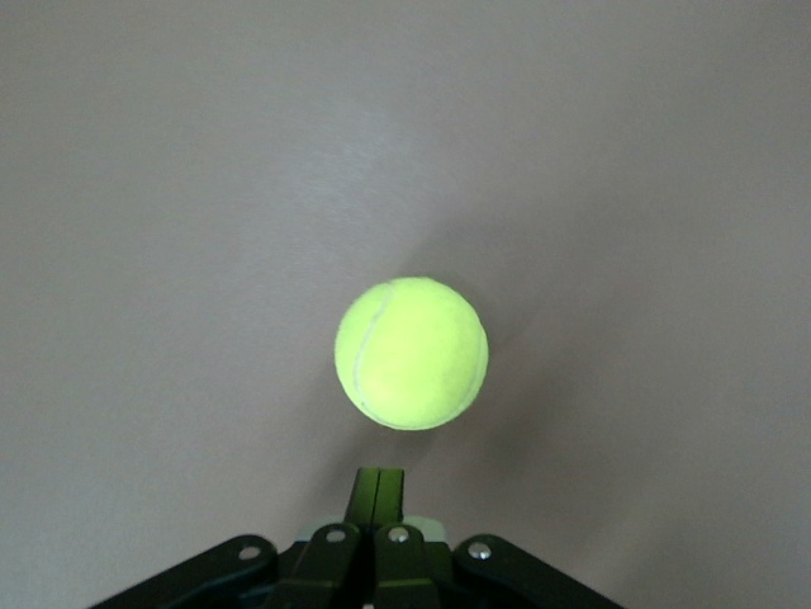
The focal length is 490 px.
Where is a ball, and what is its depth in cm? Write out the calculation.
Location: (411, 353)
Edges: (335, 353), (488, 353)
Apparent size = 488 - 335 = 153 px
True size ≈ 5.8 cm
Depth = focal length × true size / apparent size = 490 × 5.8 / 153 = 18.6 cm
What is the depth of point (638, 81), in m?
0.225
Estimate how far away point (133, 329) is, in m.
0.235
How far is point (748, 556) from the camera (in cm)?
24.2
